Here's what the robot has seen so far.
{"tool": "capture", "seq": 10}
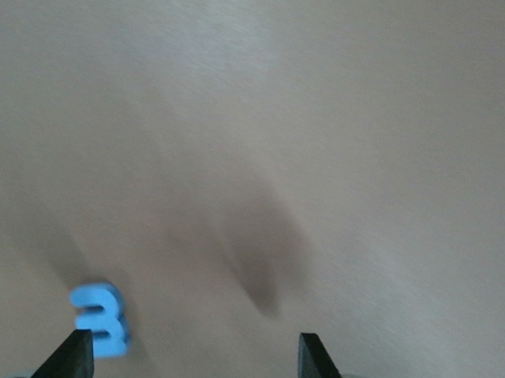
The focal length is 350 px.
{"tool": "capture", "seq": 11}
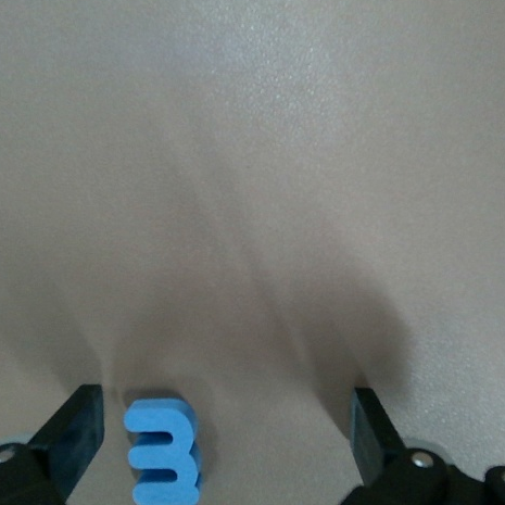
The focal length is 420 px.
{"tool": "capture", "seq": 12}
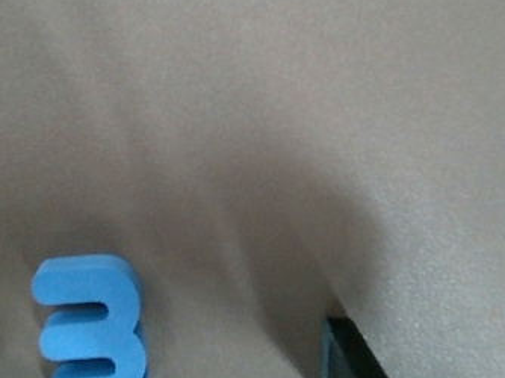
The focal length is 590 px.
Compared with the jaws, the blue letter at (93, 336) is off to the left.
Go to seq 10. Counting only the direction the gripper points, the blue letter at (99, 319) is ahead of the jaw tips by 15 mm.
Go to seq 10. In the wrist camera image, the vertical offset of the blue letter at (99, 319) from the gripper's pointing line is 8 mm up.
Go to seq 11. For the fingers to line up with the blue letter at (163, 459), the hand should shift 21 mm left.
